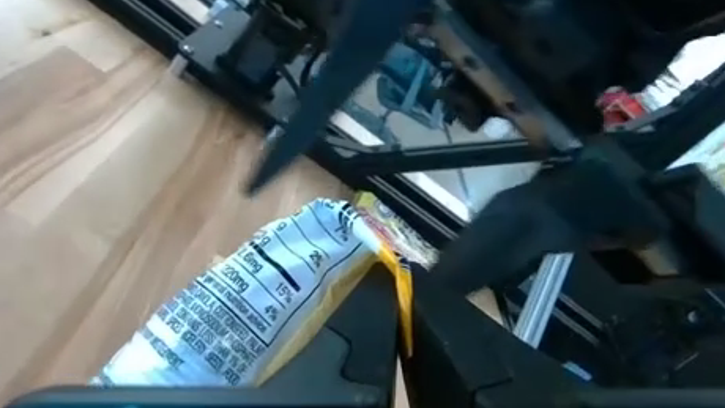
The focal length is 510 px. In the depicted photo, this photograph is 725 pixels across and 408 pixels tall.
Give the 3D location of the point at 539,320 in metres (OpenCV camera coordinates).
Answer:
(0.183, 0.121, 0.532)

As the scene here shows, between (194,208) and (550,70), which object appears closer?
(550,70)

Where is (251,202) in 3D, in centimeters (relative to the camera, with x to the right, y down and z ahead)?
(-8.6, -0.1, 39.2)

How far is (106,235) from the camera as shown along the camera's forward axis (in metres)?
0.276

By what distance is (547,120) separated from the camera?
0.163m

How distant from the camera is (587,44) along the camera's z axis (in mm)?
150

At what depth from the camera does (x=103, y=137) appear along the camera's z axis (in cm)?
32.9

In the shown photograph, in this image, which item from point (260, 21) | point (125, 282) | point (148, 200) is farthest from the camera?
point (260, 21)

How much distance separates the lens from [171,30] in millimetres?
471

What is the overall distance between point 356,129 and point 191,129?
273 millimetres

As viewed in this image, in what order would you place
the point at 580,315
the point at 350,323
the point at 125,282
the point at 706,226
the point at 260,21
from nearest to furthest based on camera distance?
1. the point at 350,323
2. the point at 706,226
3. the point at 125,282
4. the point at 260,21
5. the point at 580,315

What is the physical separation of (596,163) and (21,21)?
1.286 ft

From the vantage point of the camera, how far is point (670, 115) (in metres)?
0.488

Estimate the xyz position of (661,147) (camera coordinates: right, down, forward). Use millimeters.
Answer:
(290, -55, 497)

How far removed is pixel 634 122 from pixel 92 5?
20.39 inches

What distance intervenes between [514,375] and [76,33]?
437 millimetres

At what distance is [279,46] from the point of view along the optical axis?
18.41 inches

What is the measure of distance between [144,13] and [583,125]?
426 mm

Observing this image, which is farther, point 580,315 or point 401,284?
point 580,315

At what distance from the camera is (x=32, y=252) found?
9.41 inches

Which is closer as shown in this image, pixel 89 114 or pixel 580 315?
pixel 89 114

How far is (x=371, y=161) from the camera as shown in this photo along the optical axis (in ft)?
1.729

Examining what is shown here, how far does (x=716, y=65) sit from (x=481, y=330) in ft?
1.778
